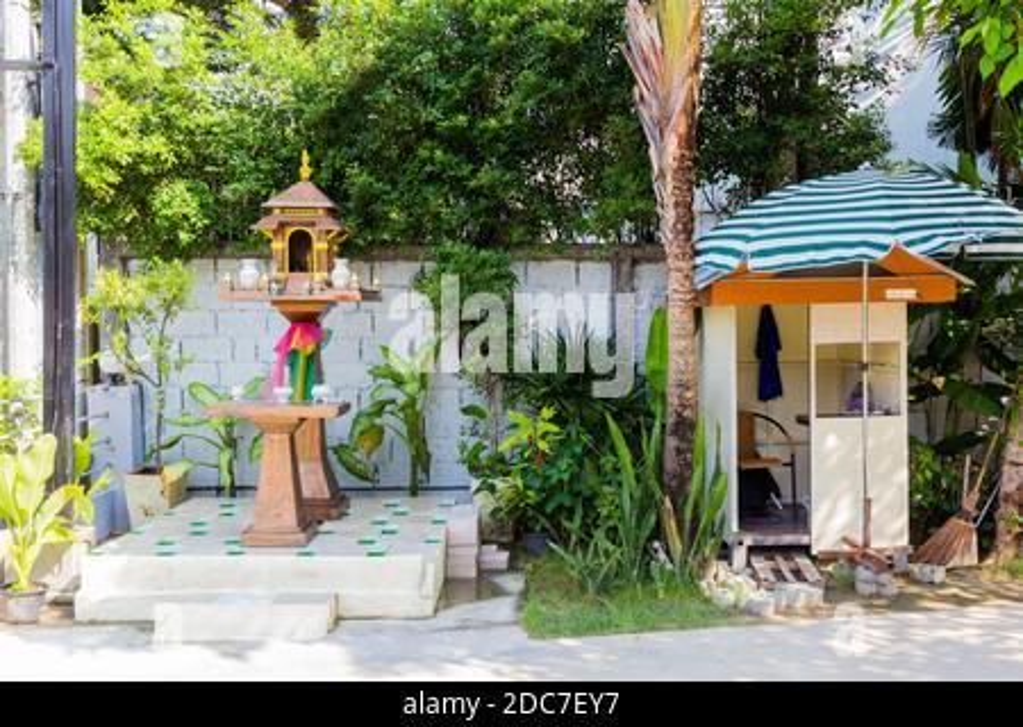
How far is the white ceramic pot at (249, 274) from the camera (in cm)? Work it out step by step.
Edges: (249, 258), (249, 290)
Real size: about 24.2 cm
Size in pixels = 290 - 258 = 32 px
Focal length: about 1070 px
Distance from the camera = focal length * real size / size in pixels = 1070 * 24.2 / 32 = 809.2 cm
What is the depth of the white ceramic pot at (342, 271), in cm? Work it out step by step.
Edges: (341, 258), (341, 288)
Real size: about 24.1 cm
Size in pixels = 288 - 258 = 30 px
Distance from the camera = focal length * real size / size in pixels = 1070 * 24.1 / 30 = 859.6 cm
